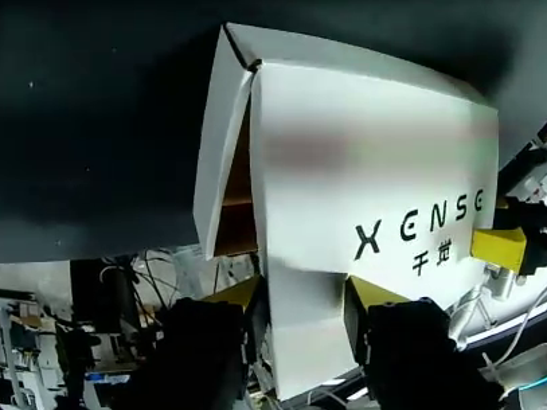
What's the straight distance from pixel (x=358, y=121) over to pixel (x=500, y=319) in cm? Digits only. 588.0
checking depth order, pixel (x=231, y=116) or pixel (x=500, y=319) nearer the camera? pixel (x=231, y=116)
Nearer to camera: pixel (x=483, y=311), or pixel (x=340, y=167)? pixel (x=340, y=167)
